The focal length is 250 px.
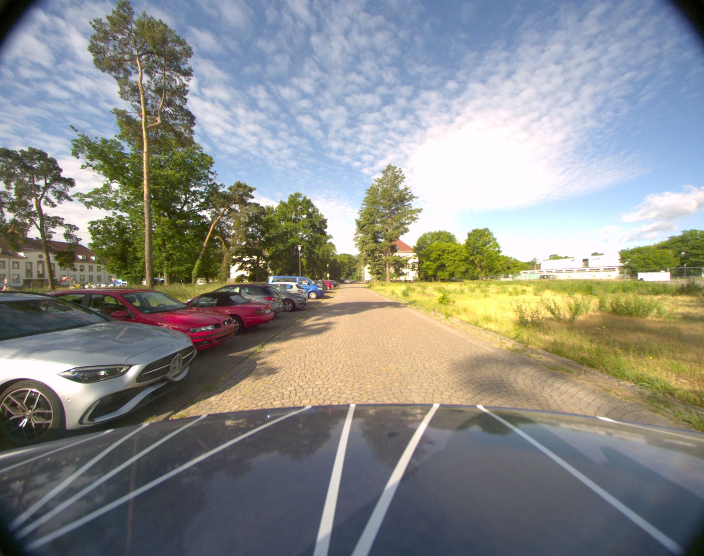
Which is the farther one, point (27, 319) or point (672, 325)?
point (672, 325)

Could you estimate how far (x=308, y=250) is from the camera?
66.1 meters

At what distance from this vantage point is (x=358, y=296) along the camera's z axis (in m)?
23.7

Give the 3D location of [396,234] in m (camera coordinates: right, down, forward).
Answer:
(9.84, -10.45, 55.81)

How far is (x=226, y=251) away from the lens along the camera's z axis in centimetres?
4346

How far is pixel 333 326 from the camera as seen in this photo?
347 inches

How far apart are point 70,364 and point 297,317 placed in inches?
345

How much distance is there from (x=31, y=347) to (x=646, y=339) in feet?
37.5

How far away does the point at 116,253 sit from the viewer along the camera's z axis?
5512 cm

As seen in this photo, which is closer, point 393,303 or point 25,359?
point 25,359

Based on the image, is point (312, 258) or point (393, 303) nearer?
point (393, 303)

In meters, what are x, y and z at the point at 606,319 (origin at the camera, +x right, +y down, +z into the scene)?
(8.83, 1.35, 8.64)

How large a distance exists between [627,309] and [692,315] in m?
3.26

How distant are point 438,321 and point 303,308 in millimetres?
6621

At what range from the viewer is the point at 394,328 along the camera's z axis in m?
8.21

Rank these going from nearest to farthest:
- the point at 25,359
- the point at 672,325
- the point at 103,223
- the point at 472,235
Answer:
the point at 25,359
the point at 672,325
the point at 472,235
the point at 103,223

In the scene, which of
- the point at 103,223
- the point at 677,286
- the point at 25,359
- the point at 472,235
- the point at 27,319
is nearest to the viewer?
the point at 25,359

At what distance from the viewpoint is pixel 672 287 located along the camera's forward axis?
1322 centimetres

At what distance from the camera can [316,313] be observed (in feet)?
42.0

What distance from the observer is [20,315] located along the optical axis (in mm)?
3270

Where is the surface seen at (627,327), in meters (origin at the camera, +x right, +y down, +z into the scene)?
(8.25, 1.39, 7.45)

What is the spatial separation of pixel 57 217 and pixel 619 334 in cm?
6283

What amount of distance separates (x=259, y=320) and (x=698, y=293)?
67.4 ft
